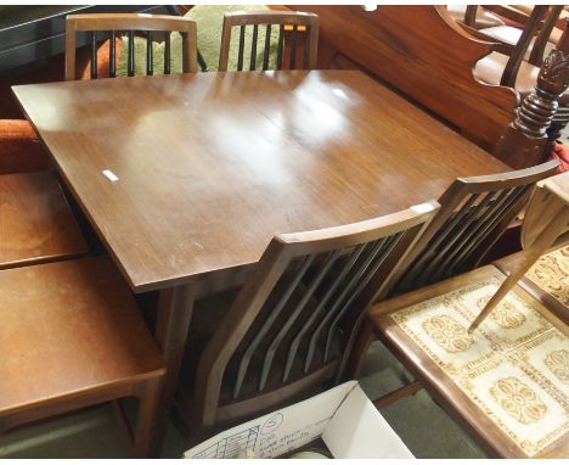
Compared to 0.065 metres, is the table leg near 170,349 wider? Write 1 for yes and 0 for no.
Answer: 0
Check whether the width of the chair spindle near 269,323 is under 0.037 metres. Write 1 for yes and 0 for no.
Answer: 1
